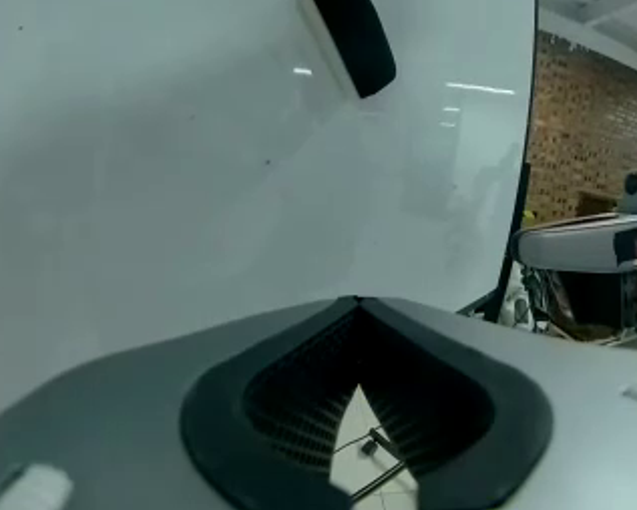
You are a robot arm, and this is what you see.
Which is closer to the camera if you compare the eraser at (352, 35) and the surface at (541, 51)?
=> the eraser at (352, 35)
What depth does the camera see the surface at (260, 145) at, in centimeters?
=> ~24.2 cm
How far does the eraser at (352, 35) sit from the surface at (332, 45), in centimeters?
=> ~2.9 cm
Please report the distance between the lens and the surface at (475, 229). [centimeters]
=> ~52.8 cm
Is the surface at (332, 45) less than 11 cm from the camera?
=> no
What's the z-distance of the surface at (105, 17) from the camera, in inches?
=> ~5.6 in
